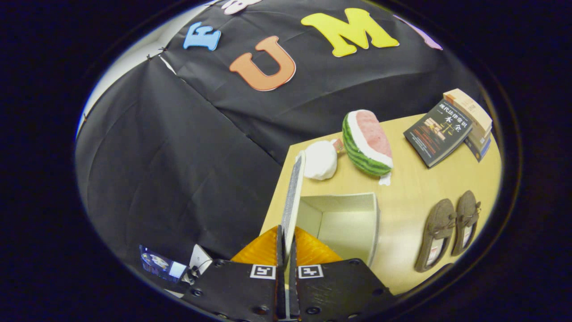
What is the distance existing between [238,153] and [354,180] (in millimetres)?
735

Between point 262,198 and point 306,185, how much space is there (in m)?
0.566

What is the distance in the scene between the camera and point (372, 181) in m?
0.426

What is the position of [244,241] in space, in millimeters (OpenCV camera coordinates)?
(-345, 680, 900)

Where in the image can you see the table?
(415, 188)

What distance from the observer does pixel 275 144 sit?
1003 mm

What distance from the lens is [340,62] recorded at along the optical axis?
1.464 ft

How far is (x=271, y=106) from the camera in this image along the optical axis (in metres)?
0.745

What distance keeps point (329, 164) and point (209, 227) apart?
0.844m

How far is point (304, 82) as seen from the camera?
0.585 metres

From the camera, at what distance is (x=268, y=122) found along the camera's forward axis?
85.0 centimetres

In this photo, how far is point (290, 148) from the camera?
0.880 metres

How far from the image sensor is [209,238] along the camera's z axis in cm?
71.6

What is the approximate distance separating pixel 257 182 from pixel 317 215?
2.238ft

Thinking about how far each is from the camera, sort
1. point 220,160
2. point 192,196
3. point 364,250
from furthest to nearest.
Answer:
point 220,160 > point 192,196 > point 364,250

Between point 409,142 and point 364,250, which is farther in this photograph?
point 409,142

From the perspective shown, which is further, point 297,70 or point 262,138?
point 262,138

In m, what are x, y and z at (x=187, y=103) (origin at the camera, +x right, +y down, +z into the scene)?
(-0.623, -0.420, 0.633)

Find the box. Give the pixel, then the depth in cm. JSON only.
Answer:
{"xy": [344, 223], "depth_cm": 37.4}
